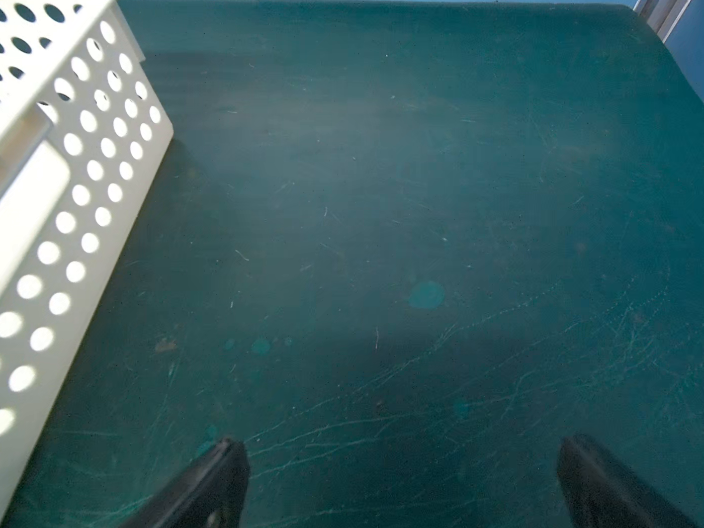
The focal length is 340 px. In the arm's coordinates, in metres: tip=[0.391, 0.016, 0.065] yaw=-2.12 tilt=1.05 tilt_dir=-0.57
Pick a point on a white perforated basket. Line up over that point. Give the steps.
White perforated basket: at (42, 126)
Where the gripper would land: (391, 483)
Offset right in the image ≈ -0.139 m
Offset up in the image ≈ 0.104 m
Image right, in the arm's axes = (cos(yaw), sin(yaw)) = (cos(-2.12), sin(-2.12)) = (-0.522, -0.853)
Image up, in the arm's axes = (-sin(yaw), cos(yaw)) = (0.853, -0.522)
Move = offset right · image right + offset up · image up = -0.139 · (-0.522, -0.853) + 0.104 · (0.853, -0.522) = (0.161, 0.064) m
Target = tip + move = (0.391, 0.016) + (0.161, 0.064) = (0.552, 0.080) m
Distance to move = √(0.161² + 0.064²) = 0.173 m
Lined up before the move (within 0.02 m)? 0.173 ≥ 0.02, so no
